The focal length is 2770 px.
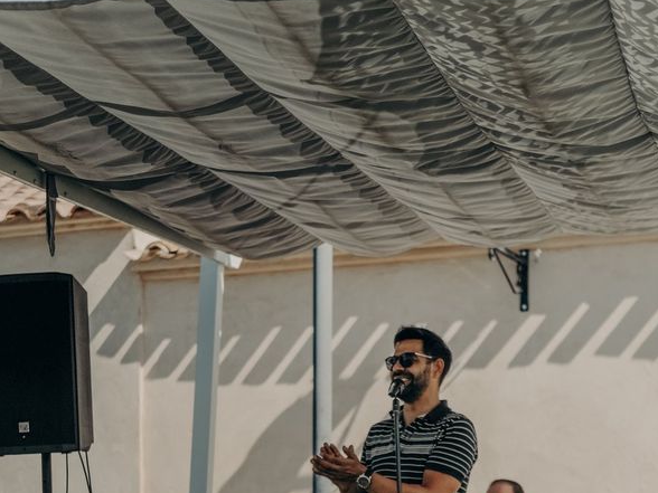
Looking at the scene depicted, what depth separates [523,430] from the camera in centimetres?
1883

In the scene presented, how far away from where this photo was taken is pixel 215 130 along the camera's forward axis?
915cm

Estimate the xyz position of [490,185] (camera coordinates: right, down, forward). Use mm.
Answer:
(598, -228, 10251)

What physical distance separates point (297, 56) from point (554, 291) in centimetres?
1145

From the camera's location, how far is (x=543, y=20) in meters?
7.05

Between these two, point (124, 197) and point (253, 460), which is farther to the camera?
point (253, 460)

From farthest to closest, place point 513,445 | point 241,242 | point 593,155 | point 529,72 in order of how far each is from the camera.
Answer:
point 513,445
point 241,242
point 593,155
point 529,72

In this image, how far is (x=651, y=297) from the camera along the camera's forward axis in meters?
18.5

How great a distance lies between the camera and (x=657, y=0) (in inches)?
262

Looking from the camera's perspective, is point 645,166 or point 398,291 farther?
point 398,291

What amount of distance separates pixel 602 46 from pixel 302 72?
96cm

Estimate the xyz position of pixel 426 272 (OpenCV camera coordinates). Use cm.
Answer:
(70, 18, 1972)

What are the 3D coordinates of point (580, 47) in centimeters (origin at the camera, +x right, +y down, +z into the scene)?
(67, -53, 740)

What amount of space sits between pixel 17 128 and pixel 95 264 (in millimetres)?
12441

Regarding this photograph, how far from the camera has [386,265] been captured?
1995 centimetres

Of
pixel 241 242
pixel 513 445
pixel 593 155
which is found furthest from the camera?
pixel 513 445

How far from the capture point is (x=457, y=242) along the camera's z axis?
40.5 ft

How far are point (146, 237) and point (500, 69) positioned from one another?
13828 millimetres

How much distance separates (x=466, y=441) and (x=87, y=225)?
39.9ft

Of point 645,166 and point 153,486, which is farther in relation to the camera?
point 153,486

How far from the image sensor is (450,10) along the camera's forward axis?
276 inches

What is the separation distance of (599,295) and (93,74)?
11.0m

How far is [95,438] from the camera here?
21.1m
